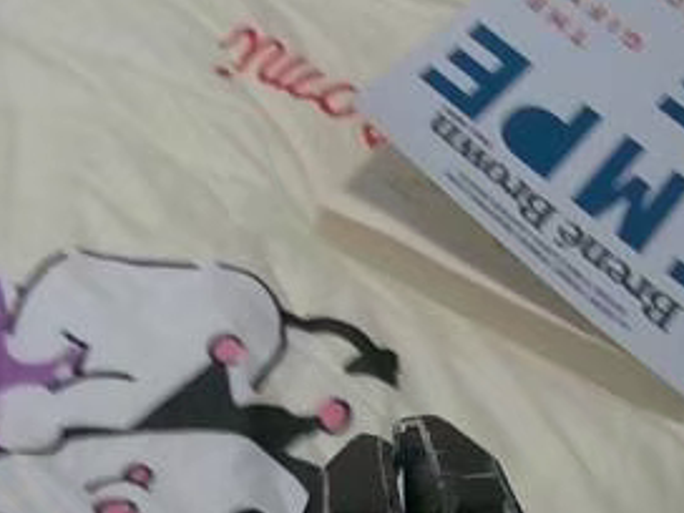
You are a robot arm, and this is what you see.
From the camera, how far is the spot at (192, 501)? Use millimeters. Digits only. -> 263
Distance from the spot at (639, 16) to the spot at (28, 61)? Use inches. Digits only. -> 8.7
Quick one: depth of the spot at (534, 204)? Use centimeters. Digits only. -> 32.5
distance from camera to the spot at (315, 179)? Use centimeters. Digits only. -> 35.8
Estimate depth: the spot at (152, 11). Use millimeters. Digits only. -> 412
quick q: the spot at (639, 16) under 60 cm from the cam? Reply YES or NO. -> YES
